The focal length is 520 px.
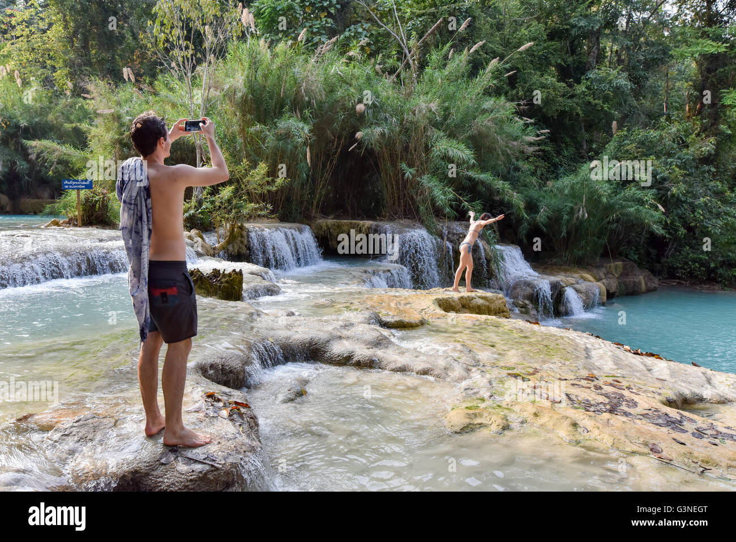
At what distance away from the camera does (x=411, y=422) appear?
11.7 ft

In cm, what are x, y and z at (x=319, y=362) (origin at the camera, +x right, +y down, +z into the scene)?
(-43, 82, 470)

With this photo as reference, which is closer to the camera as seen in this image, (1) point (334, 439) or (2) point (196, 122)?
(2) point (196, 122)

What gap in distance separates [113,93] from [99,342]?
39.1 feet

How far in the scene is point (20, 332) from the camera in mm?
5043

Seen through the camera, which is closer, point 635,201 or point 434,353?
point 434,353

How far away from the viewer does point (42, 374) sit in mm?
3637

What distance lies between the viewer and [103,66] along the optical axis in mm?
21297

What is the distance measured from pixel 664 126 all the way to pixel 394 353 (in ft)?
47.8

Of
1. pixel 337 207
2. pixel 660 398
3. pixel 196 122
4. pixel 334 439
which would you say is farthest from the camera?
pixel 337 207

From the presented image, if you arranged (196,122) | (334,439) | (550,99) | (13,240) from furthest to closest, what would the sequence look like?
(550,99)
(13,240)
(334,439)
(196,122)

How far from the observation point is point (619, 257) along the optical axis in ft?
47.9

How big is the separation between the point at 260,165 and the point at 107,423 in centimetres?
826

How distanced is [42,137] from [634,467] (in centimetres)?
2076

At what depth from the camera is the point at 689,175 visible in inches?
589

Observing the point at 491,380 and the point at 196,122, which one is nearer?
the point at 196,122

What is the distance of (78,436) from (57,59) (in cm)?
2362

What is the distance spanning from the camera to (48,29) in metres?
22.5

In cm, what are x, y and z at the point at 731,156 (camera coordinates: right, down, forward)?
(1098, -347, 1584)

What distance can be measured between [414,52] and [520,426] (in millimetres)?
12228

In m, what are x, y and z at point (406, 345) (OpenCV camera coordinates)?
(0.38, 0.73, 5.19)

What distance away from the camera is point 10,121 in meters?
17.7
